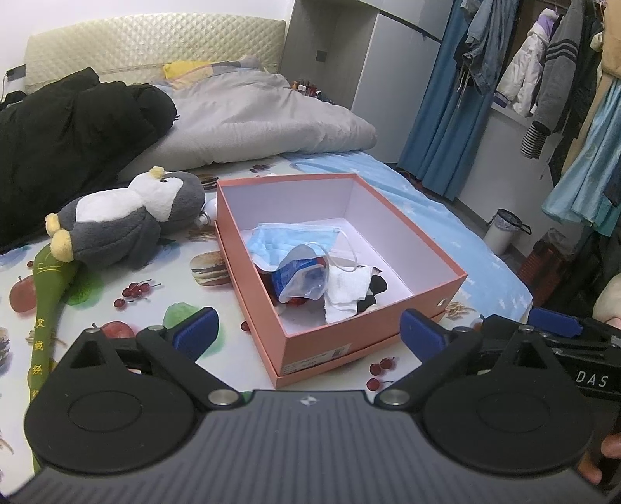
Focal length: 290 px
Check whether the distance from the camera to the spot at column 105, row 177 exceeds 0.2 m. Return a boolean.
True
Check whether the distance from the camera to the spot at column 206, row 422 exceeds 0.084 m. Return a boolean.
False
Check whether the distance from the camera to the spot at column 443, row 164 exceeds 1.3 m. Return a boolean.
True
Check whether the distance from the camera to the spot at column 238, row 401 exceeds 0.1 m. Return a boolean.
False
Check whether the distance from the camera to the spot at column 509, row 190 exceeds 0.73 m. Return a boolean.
True
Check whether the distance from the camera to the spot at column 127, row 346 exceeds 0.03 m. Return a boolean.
True
